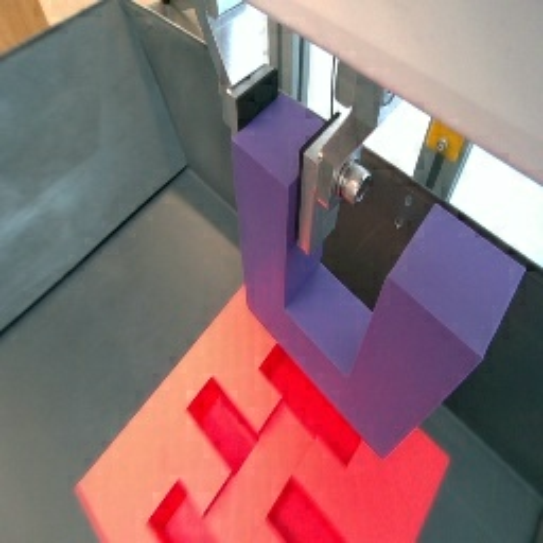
<question>Can you tell how far the surface at (24, 476) is from the camera?</question>
<answer>339 mm</answer>
<question>Depth to the surface at (251, 444), please.</question>
<answer>337 mm</answer>
<question>Please give distance of the surface at (467, 410) from the surface at (126, 327).</question>
<answer>391 mm</answer>
<question>What depth would a depth sensor at the camera report for the surface at (467, 410)?</question>
<answer>335 mm</answer>
<question>distance from camera to the surface at (107, 514)?</question>
<answer>274 mm</answer>
<question>Kindly provide the distance between the surface at (480, 448) and the surface at (107, 514).</question>
<answer>356 mm</answer>
<question>So which is further, the surface at (480, 448) or the surface at (126, 327)?</question>
<answer>the surface at (126, 327)</answer>
